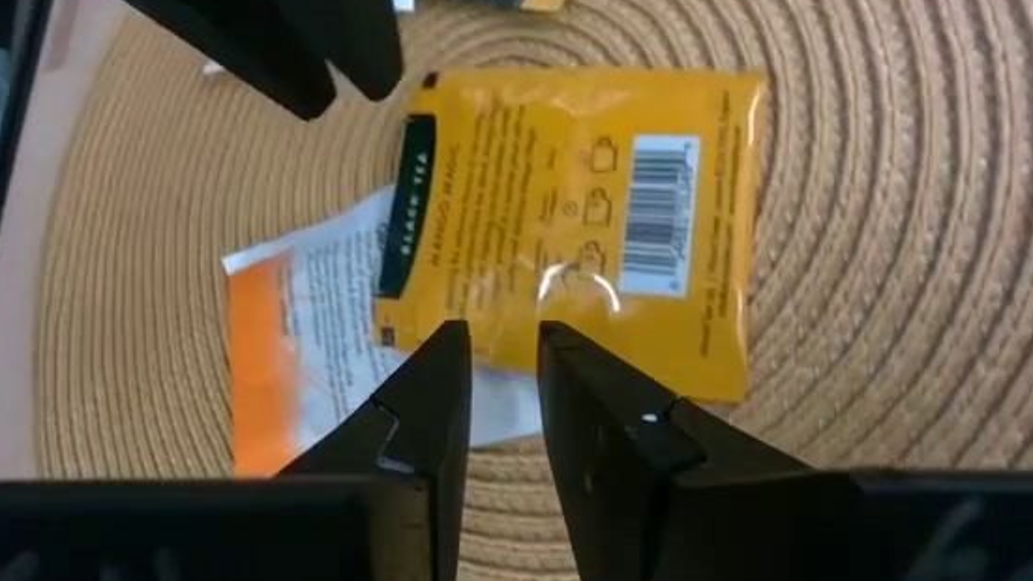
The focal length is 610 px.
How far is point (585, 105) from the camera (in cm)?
12.8
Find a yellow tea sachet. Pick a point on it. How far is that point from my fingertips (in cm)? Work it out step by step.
Where the fingertips would meet: pixel (515, 356), depth ≈ 10.9 cm
Yellow tea sachet: pixel (574, 218), depth ≈ 12.3 cm
Forward = object depth - fingertip depth = 12.3 - 10.9 = 1.4 cm
Right of the fingertips ≈ 1.3 cm
Down from the fingertips ≈ -2.5 cm
Total distance = √(forward² + right² + down²) = √(1.4² + 1.3² + (-2.5)²) = 3.1 cm
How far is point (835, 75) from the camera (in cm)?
11.3
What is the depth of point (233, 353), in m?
0.164
